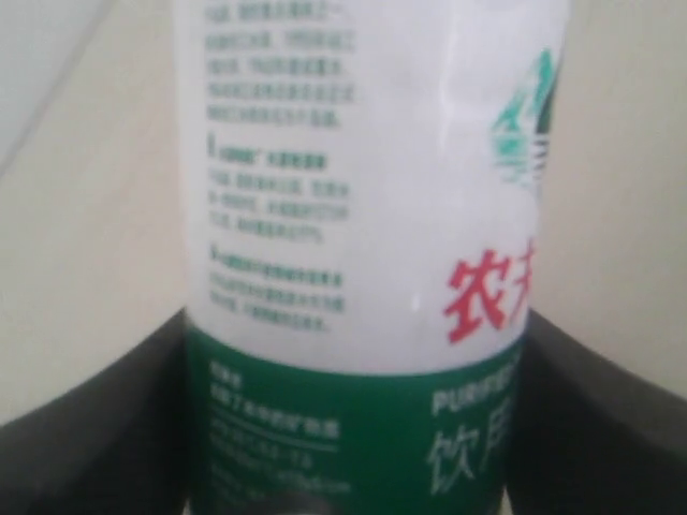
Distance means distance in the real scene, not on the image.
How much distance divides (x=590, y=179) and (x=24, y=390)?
26.4 cm

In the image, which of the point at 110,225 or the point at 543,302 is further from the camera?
the point at 110,225

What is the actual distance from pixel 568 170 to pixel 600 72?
36 millimetres

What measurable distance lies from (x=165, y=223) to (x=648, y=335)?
19.8 centimetres

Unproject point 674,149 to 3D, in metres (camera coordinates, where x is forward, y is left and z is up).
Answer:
(0.188, -0.117, 0.030)

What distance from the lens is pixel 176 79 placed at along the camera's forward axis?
235 mm

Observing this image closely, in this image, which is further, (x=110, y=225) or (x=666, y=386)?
(x=110, y=225)

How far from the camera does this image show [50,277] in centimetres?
25.0

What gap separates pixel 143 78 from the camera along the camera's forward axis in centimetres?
23.9

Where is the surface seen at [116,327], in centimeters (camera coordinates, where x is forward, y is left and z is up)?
(24.1, 10.2, -4.3)

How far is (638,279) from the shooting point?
0.19m

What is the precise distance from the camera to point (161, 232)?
23.7 cm

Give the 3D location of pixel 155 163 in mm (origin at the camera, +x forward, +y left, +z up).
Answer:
(238, 83, 31)

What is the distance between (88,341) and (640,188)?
238 mm

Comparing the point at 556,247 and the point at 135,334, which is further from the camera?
the point at 135,334

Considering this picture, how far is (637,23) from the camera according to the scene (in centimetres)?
18.9

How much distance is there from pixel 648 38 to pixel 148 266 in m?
0.22

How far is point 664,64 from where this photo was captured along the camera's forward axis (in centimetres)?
18.8

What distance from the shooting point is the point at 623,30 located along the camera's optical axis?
0.19m

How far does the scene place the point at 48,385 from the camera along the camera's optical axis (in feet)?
0.81
